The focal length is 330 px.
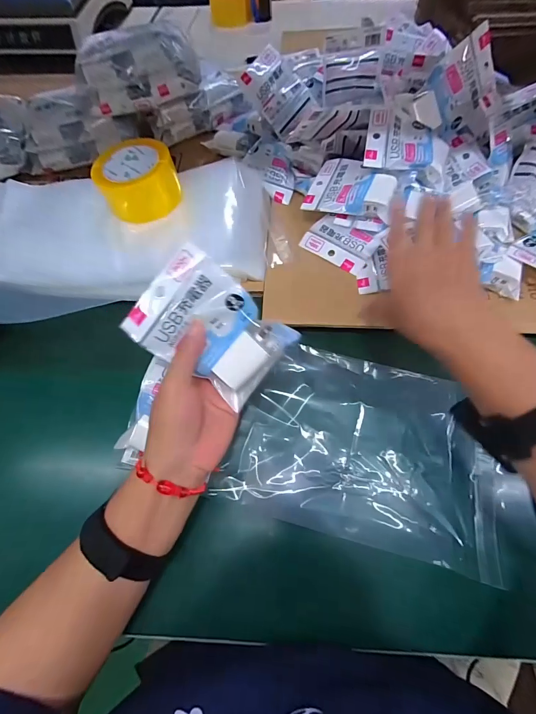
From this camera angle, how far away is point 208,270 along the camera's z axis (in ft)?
0.892

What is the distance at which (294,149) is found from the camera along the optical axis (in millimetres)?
548

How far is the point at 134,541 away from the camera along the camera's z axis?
0.809ft

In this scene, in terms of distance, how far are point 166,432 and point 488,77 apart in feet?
2.016

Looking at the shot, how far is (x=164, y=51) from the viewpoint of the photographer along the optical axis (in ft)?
1.576

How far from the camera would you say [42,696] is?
223mm

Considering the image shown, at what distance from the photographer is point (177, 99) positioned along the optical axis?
52.9 centimetres

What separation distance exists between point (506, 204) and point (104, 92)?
609 mm

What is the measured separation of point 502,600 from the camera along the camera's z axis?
0.958 ft

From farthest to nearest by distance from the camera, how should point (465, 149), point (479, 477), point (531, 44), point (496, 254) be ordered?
point (531, 44) > point (465, 149) > point (496, 254) > point (479, 477)

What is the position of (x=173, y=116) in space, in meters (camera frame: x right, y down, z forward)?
(-0.157, -0.398, 0.545)

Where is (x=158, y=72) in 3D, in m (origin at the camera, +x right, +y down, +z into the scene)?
(-0.162, -0.422, 0.489)

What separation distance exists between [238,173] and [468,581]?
0.567 meters

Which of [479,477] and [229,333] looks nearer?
[229,333]

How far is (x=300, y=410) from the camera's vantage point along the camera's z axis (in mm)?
372

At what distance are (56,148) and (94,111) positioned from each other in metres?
0.086

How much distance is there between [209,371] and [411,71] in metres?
0.576

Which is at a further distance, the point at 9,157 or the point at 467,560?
the point at 9,157

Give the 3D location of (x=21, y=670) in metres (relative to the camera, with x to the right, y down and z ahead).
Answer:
(-0.168, 0.215, 0.226)

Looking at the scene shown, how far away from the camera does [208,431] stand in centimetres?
28.5

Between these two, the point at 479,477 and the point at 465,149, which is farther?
the point at 465,149

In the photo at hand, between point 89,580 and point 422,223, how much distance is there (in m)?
0.422

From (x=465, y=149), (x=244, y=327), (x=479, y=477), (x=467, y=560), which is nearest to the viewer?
(x=244, y=327)
